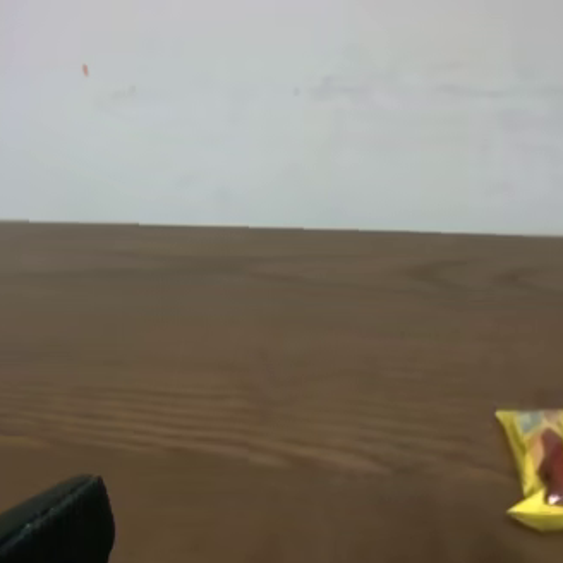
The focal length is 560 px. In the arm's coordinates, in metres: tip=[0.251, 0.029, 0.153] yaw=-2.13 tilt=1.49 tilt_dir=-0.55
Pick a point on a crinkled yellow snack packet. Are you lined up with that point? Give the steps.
Crinkled yellow snack packet: pixel (562, 505)
Where the gripper would land if it went straight down: below the picture
Gap right in the picture ≈ 0.094 m
Gap up in the picture ≈ 0.120 m
Picture right, in the arm's axes = (cos(yaw), sin(yaw)) = (cos(-2.13), sin(-2.13)) = (-0.531, -0.848)
Picture up, in the arm's axes = (-sin(yaw), cos(yaw)) = (0.848, -0.531)
Move = gap right × picture right + gap up × picture up = 0.094 × (-0.531, -0.848) + 0.120 × (0.848, -0.531) = (0.052, -0.143) m
Target = tip + move = (0.251, 0.029) + (0.052, -0.143) = (0.303, -0.114) m
Length of the move = √(0.052² + (-0.143)²) = 0.152 m
Lined up (within 0.02 m)? 0.152 ≥ 0.02, so no
